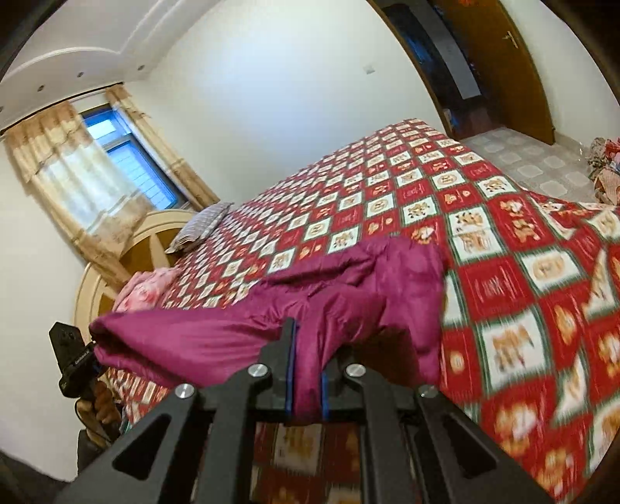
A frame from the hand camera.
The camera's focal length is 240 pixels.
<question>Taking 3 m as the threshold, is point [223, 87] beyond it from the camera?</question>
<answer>no</answer>
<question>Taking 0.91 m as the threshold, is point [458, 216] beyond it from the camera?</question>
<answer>no</answer>
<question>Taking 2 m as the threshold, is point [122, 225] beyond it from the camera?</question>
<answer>no</answer>
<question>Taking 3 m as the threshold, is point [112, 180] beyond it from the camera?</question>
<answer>no</answer>
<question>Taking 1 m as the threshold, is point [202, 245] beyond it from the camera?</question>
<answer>yes</answer>
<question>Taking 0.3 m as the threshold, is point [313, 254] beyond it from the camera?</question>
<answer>yes</answer>
